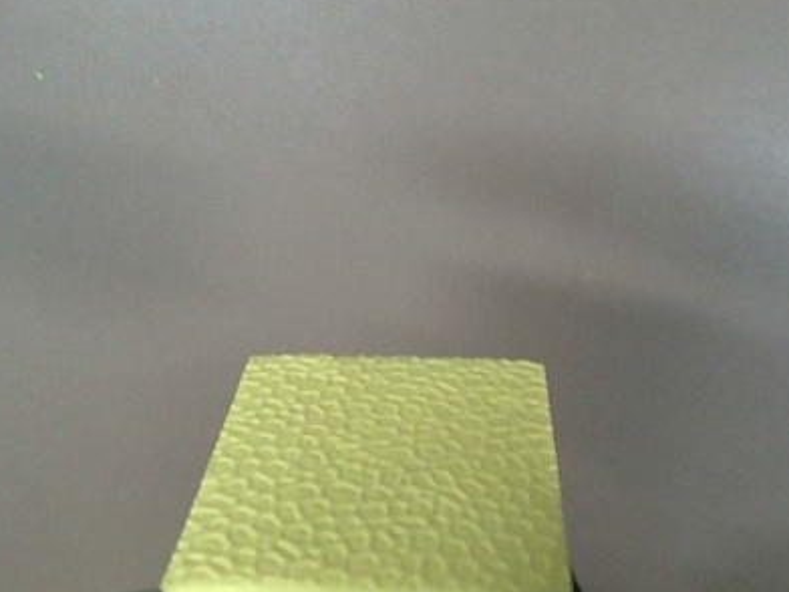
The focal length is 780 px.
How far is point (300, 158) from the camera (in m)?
0.349
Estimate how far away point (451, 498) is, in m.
0.127
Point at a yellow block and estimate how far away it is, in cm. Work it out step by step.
Position in the image: (367, 578)
Opposite edges: (174, 557), (566, 557)
Span in pixels = 566 - 174 = 392 px
Physical span: about 5.9 cm
Distance = focal length * physical span / span in pixels = 780 * 5.9 / 392 = 11.7 cm
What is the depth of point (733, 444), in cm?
38.7
